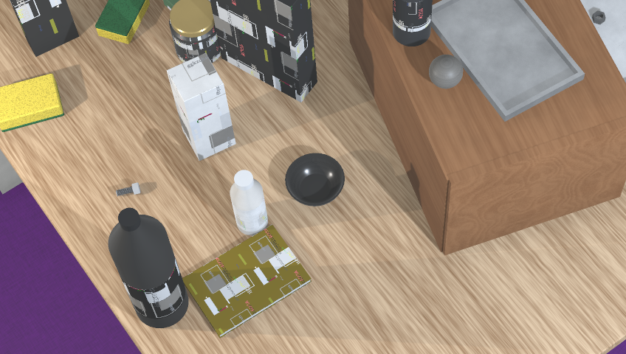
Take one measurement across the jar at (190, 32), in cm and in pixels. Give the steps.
Actual size: about 7.6 cm
Edge pixels: (172, 36), (215, 27)
Apparent size = sqrt((215 - 172)^2 + (36 - 27)^2) = 44 px
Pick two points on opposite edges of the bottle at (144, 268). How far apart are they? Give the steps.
Actual size: about 8.5 cm
Edge pixels: (121, 278), (174, 256)
Apparent size = sqrt((174 - 121)^2 + (278 - 256)^2) = 57 px
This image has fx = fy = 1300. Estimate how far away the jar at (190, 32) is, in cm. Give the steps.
Distance from the camera = focal length * actual size / apparent size = 1300 * 7.6 / 44 = 224.5 cm
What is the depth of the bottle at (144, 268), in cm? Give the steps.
Distance from the camera = focal length * actual size / apparent size = 1300 * 8.5 / 57 = 193.9 cm
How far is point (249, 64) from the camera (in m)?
2.287
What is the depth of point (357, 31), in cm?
223.3
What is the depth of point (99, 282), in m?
2.139
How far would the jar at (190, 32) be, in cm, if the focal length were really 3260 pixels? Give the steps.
Distance from the camera = focal length * actual size / apparent size = 3260 * 7.6 / 44 = 563.1 cm
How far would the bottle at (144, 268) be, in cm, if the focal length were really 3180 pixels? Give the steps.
Distance from the camera = focal length * actual size / apparent size = 3180 * 8.5 / 57 = 474.2 cm
